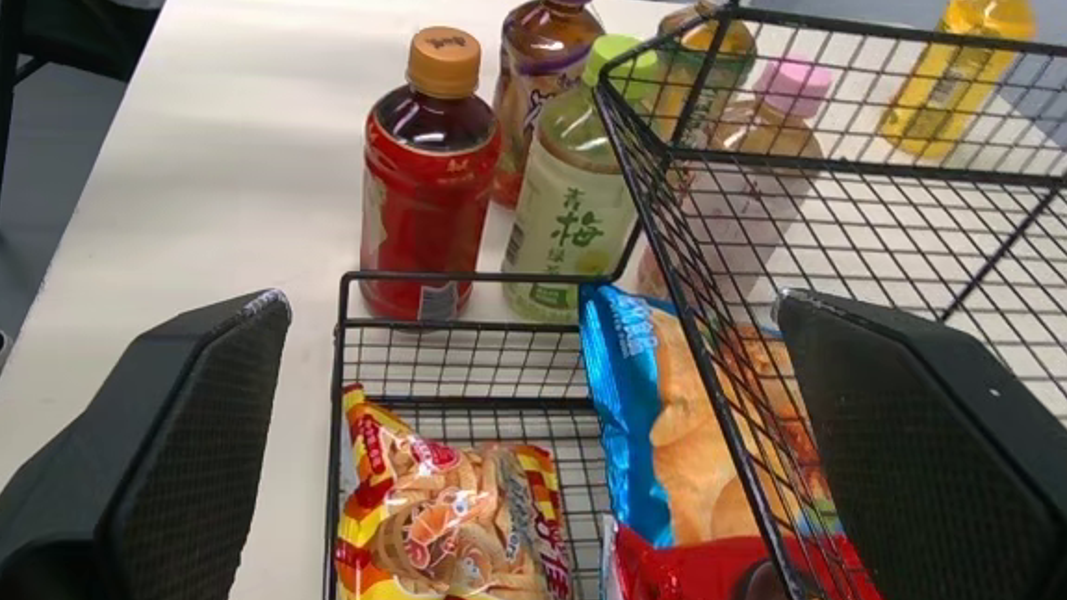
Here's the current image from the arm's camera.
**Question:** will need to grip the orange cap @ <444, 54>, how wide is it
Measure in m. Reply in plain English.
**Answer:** From the image, the width of the orange cap @ <444, 54> is estimated at 0.028 m.

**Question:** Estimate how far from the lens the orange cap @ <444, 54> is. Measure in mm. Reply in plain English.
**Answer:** The orange cap @ <444, 54> has a depth from the camera of 288 mm.

